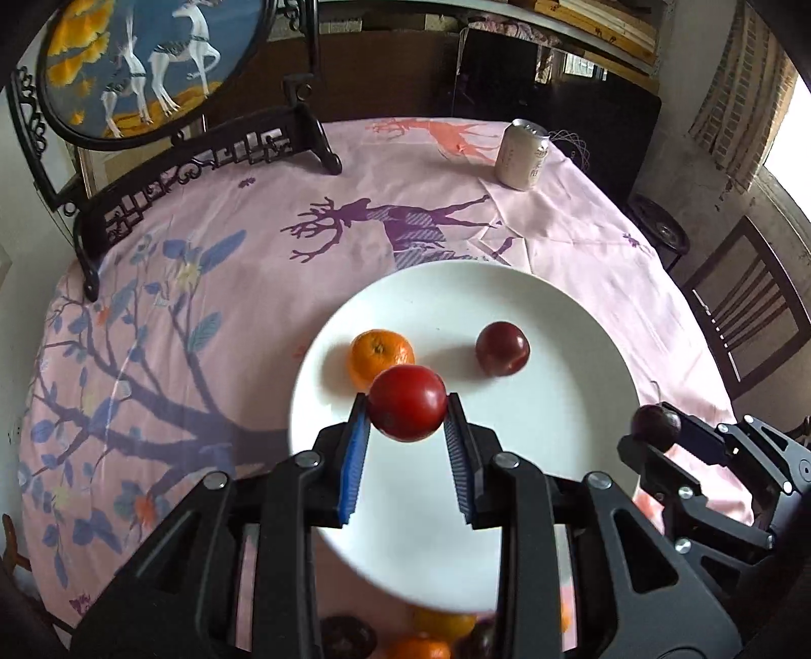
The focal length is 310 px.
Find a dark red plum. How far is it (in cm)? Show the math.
Location: (503, 348)
Endpoints: (498, 321), (506, 376)
Span in the image = sqrt((506 - 498)^2 + (376 - 321)^2) = 56 px
Physical span ≈ 3.9 cm
Distance from the camera = focal length * physical span / span in the image = 310 * 3.9 / 56 = 21.6 cm
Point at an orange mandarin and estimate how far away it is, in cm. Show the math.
Location: (380, 356)
Endpoints: (348, 372), (405, 337)
Span in the image = sqrt((405 - 348)^2 + (372 - 337)^2) = 67 px
Physical span ≈ 4.4 cm
Distance from the camera = focal length * physical span / span in the image = 310 * 4.4 / 67 = 20.4 cm
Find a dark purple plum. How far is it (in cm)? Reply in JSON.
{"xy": [656, 427], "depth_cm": 11.2}
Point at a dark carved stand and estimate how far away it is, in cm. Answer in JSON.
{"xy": [202, 162], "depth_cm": 30.7}
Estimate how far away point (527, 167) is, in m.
0.353
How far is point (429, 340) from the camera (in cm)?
23.9
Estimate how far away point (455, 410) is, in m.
0.108
